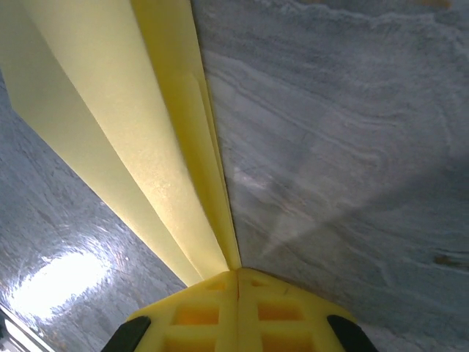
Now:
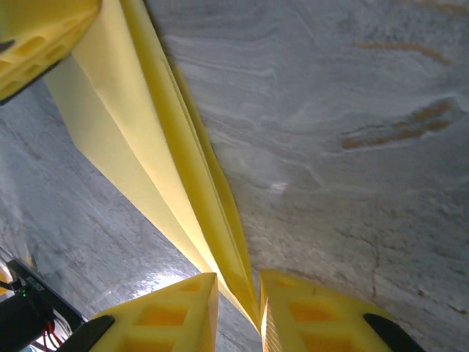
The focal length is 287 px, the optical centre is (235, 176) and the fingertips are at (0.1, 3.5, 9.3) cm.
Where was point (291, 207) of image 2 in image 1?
[340, 292]
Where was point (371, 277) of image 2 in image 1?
out of view
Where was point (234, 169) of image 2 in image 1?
[280, 235]
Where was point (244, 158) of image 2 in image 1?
[299, 229]
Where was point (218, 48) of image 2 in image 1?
[308, 105]
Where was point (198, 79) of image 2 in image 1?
[265, 127]
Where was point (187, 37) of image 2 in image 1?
[267, 73]
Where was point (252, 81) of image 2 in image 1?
[344, 158]
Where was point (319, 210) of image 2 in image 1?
[374, 305]
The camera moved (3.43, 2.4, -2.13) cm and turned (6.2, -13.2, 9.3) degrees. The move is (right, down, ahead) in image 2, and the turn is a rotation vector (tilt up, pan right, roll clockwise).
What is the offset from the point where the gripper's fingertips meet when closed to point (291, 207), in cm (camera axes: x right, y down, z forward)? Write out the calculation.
Same point in image 1: (340, 292)
Lens distortion: small
Corrected for the turn = (340, 292) rotated by (-6.2, 13.2, -9.3) degrees = (457, 320)
Disparity in x = 457 - 291 = 166 px
Pixels from centre = 457 - 235 = 222 px
Depth = (focal length × move right - pixels from centre × move ahead) / disparity = (287 × 3.43 - 222 × (-2.13)) / 166 = (984.41 - (-472.86)) / 166 = 1457.27 / 166 = 8.8 cm
Right of the camera = (x - centre x) × depth / focal length = (291 - 235) × 8.8 / 287 = 1.7 cm
Down from the camera = (y - centre y) × depth / focal length = (207 - 176) × 8.8 / 287 = 1.0 cm
From the fingertips = (right, down, depth) - fingertips = (1.7, 1.0, 8.8) - (0.1, 3.5, 9.3) = (1.6, -2.5, -0.5) cm
Between the fingers? no
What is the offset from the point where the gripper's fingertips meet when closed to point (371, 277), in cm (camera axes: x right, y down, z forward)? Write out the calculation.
Same point in image 1: out of view, so can't triangulate
Depth by eye ≈ 7.9 cm
Right of the camera = (x - centre x) × depth / focal length = (371 - 235) × 7.9 / 287 = 3.7 cm
Down from the camera = (y - centre y) × depth / focal length = (277 - 176) × 7.9 / 287 = 2.8 cm
From the fingertips = (right, down, depth) - fingertips = (3.7, 2.8, 7.9) - (0.1, 3.5, 9.3) = (3.6, -0.7, -1.4) cm
Between the fingers? maybe
